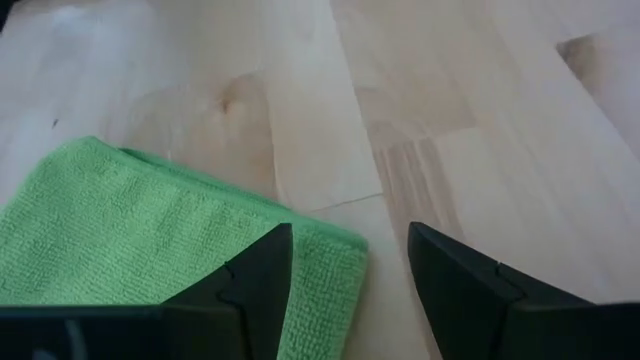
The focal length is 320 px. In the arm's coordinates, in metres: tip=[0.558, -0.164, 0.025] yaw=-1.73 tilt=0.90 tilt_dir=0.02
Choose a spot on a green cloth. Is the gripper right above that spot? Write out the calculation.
Green cloth: pixel (123, 224)
Where the gripper would land: (360, 258)
Gap right in the picture ≈ -0.121 m
Gap up in the picture ≈ 0.027 m
Picture right, in the arm's axes = (cos(yaw), sin(yaw)) = (cos(-1.73), sin(-1.73)) = (-0.159, -0.987)
Picture up, in the arm's axes = (-sin(yaw), cos(yaw)) = (0.987, -0.159)
Move = gap right × picture right + gap up × picture up = -0.121 × (-0.159, -0.987) + 0.027 × (0.987, -0.159) = (0.046, 0.115) m
Goal = tip + move = (0.558, -0.164) + (0.046, 0.115) = (0.604, -0.049) m
Distance to move = √(0.046² + 0.115²) = 0.124 m
Lined up (within 0.02 m)? 0.124 ≥ 0.02, so no
